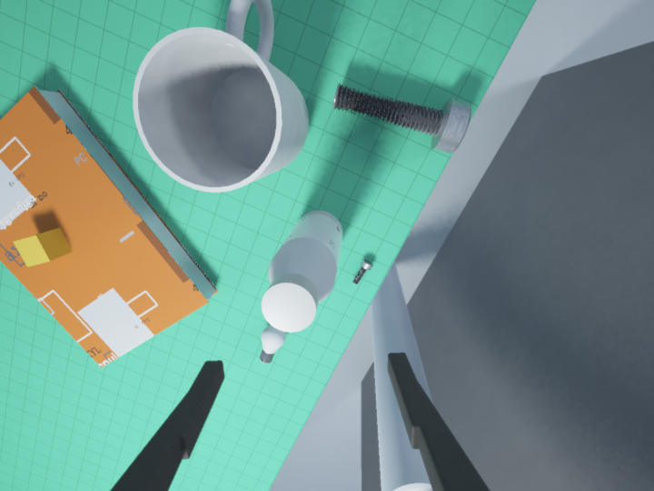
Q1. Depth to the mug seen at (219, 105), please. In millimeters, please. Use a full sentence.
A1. The range from the camera to the mug seen at (219, 105) is 284 millimeters.

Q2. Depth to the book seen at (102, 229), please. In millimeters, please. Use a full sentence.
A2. The range from the camera to the book seen at (102, 229) is 308 millimeters.

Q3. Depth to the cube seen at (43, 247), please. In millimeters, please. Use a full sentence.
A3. The range from the camera to the cube seen at (43, 247) is 292 millimeters.

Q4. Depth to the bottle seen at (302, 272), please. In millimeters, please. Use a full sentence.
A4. The range from the camera to the bottle seen at (302, 272) is 195 millimeters.

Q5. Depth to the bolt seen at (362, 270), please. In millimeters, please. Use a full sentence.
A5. The range from the camera to the bolt seen at (362, 270) is 314 millimeters.

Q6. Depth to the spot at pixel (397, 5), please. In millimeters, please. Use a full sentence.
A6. The range from the camera to the spot at pixel (397, 5) is 253 millimeters.

